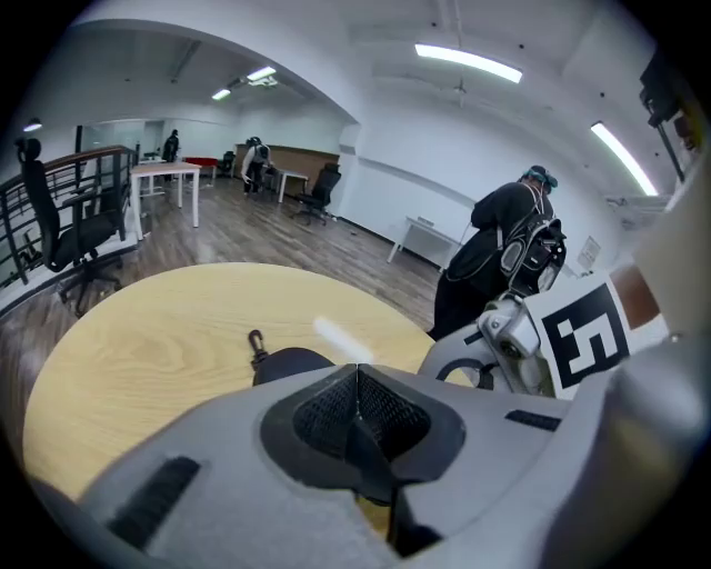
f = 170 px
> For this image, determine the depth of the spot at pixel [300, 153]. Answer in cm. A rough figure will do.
351cm.
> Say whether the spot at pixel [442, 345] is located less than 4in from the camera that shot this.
No.
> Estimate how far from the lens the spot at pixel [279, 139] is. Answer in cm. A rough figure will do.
354cm.
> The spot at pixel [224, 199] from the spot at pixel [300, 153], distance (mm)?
2174mm.
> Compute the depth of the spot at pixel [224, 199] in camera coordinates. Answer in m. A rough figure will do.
2.66m.
